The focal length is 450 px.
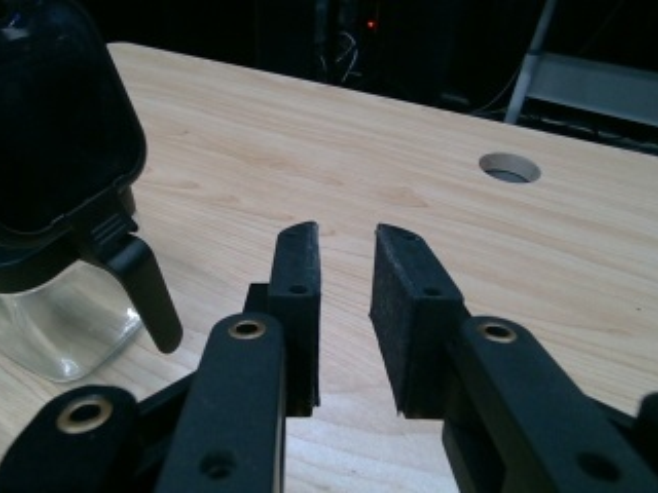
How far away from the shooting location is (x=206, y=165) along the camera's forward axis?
0.369 metres

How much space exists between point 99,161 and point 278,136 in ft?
0.849

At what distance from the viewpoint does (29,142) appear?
14.1 cm

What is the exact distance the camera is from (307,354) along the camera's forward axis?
7.8 centimetres

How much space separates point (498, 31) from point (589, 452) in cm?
188.1

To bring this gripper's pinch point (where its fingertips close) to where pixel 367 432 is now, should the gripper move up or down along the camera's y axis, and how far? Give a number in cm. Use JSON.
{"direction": "down", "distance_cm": 7.7}

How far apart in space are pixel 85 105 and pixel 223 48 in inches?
58.92

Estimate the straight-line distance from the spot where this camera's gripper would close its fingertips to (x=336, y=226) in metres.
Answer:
0.202

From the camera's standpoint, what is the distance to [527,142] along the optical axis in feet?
1.376

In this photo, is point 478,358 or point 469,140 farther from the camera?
point 469,140

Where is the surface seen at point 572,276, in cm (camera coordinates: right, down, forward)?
(15.2, 1.9, 28.6)

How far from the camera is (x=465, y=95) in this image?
190.4 centimetres

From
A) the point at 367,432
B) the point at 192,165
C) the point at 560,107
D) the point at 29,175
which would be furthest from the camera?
the point at 560,107

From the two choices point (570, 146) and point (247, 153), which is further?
point (570, 146)

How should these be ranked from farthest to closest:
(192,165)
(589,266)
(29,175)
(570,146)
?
(570,146), (192,165), (589,266), (29,175)

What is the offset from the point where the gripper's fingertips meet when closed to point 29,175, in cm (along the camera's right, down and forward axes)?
(-10.3, -3.0, 3.0)

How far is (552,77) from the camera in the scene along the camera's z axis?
4.852ft

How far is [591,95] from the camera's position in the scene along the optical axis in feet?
4.776

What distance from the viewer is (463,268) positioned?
0.286 meters

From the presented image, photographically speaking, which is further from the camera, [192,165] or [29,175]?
[192,165]

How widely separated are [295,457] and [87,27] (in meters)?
0.185

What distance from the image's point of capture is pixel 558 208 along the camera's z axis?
1.121ft

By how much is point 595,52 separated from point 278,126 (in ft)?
4.869

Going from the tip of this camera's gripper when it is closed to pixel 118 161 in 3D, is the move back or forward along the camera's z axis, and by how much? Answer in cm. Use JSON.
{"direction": "forward", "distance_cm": 5.8}

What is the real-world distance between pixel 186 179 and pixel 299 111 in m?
0.155

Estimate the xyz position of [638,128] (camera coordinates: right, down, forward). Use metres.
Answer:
(1.032, -0.395, 1.528)

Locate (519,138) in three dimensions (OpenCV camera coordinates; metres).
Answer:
(0.178, -0.101, 0.426)
